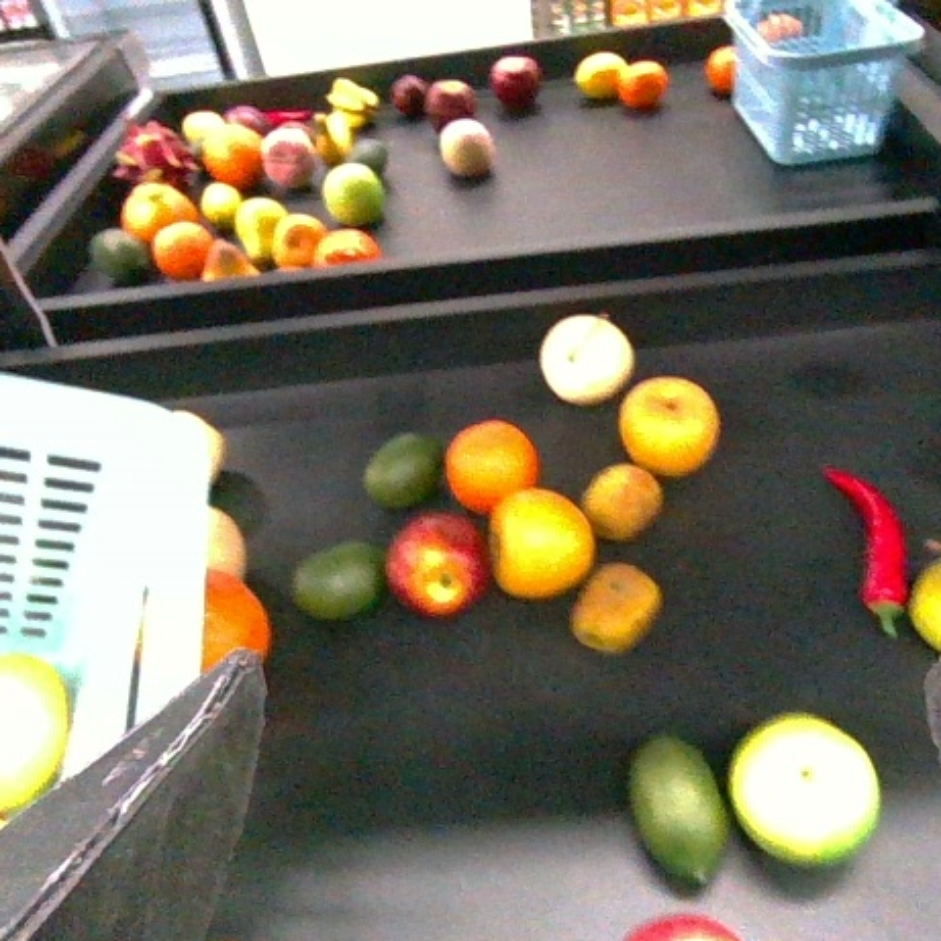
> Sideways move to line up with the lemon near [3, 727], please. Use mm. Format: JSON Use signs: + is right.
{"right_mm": -280}
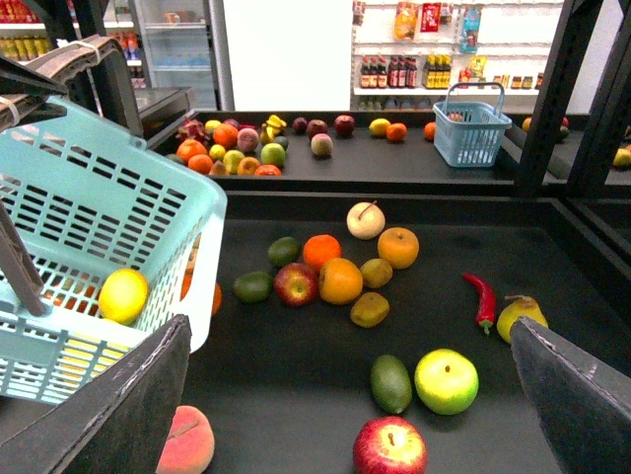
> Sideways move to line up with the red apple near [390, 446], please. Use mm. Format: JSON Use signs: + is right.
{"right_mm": 73}
